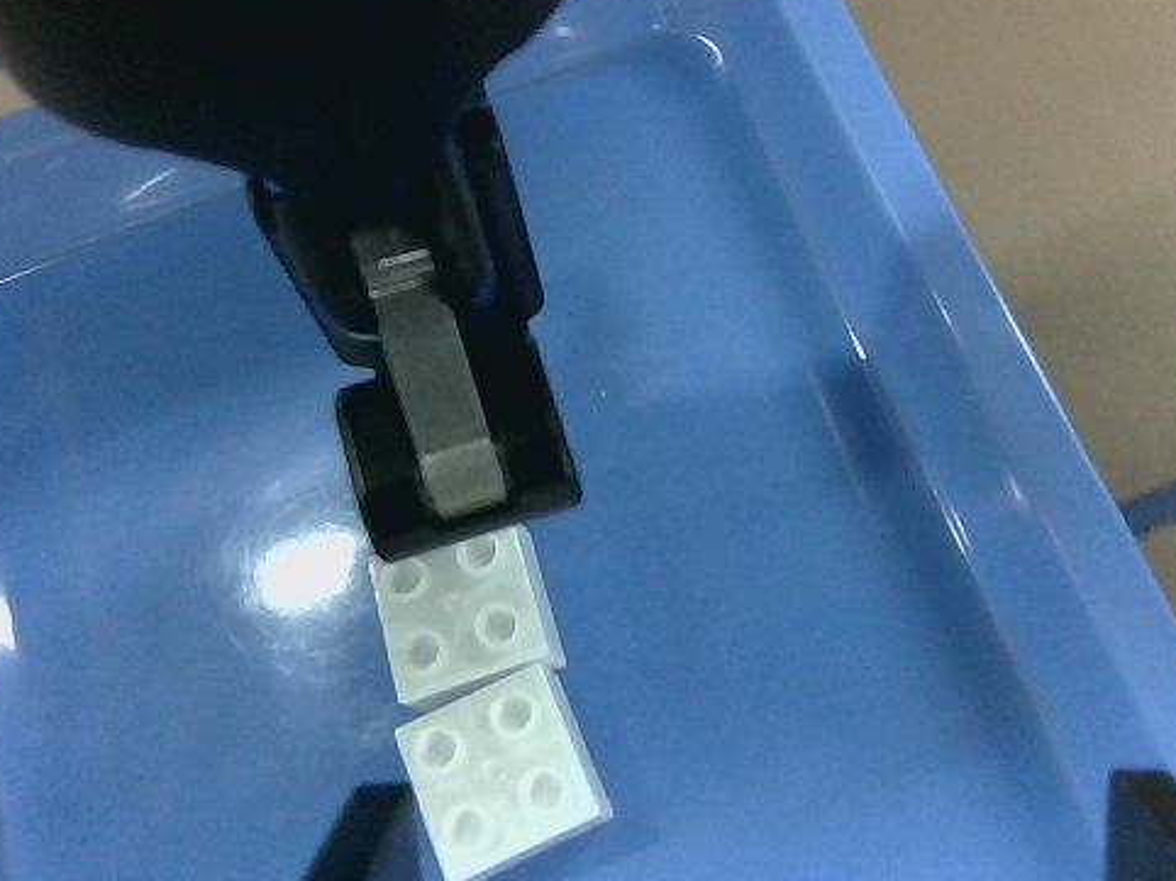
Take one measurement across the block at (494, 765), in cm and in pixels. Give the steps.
Real span ≈ 3.2 cm
Endpoints: (464, 698), (534, 854)
Span in the image = sqrt((534 - 464)^2 + (854 - 698)^2) = 171 px
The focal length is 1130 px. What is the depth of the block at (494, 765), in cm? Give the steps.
Depth = focal length * real span / span in the image = 1130 * 3.2 / 171 = 21.1 cm
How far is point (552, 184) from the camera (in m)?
0.293
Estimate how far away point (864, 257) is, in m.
0.257
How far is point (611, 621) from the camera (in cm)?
25.1
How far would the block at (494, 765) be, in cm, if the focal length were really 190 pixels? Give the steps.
Depth = focal length * real span / span in the image = 190 * 3.2 / 171 = 3.6 cm
